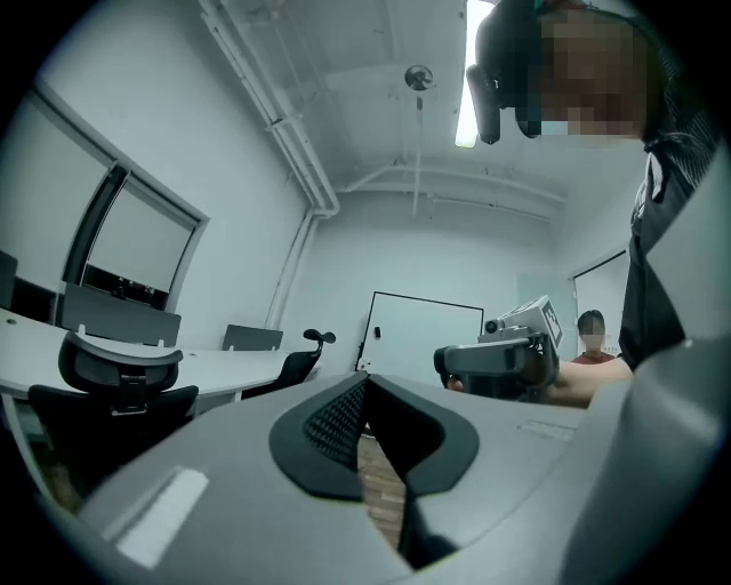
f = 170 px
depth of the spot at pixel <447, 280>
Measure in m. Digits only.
2.05
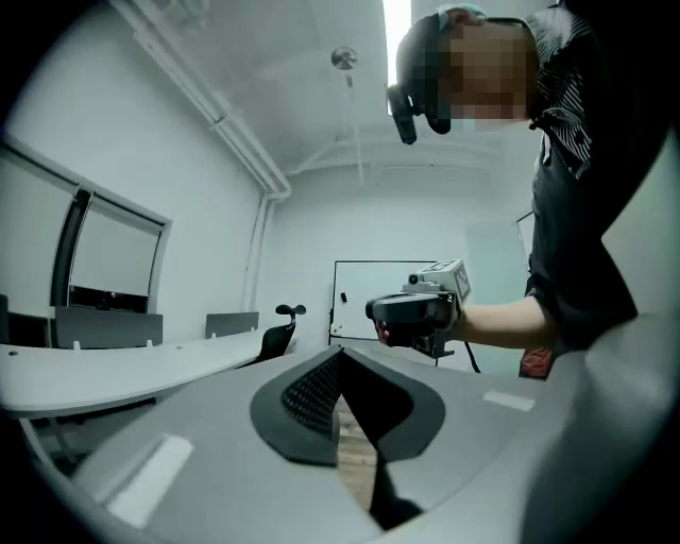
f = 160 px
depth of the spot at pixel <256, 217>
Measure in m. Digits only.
2.14
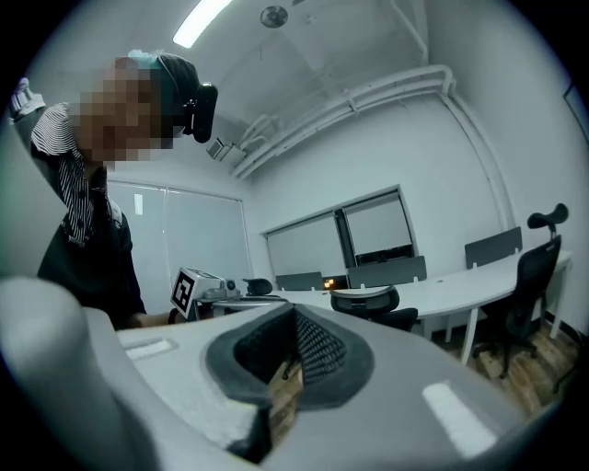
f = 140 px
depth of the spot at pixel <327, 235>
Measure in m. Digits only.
1.88
